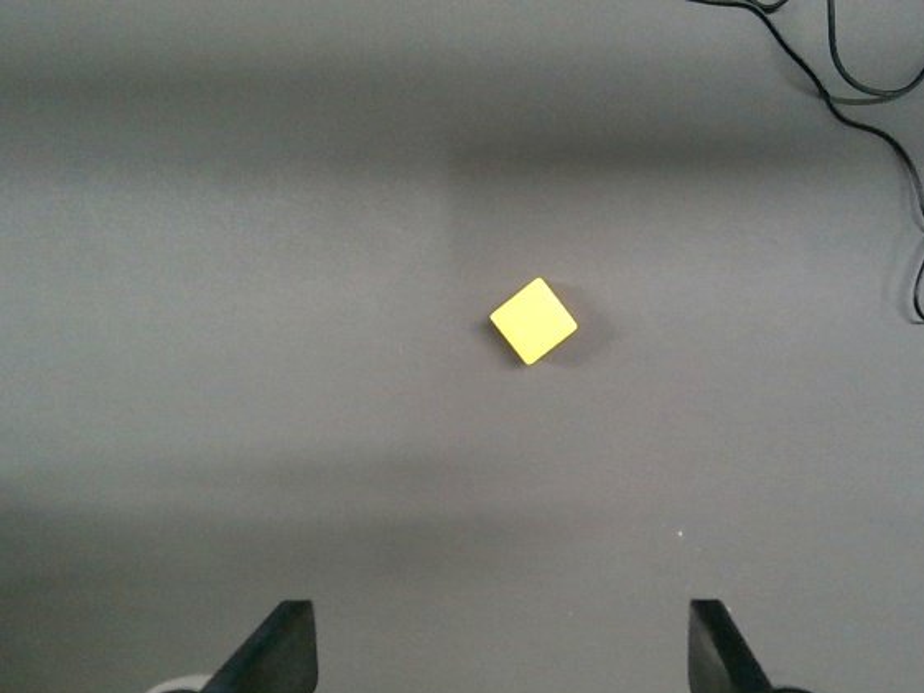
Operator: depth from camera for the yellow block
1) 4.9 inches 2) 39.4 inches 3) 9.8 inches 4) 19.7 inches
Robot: 4) 19.7 inches
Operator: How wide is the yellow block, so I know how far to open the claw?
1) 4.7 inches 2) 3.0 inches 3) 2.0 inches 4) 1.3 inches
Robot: 3) 2.0 inches
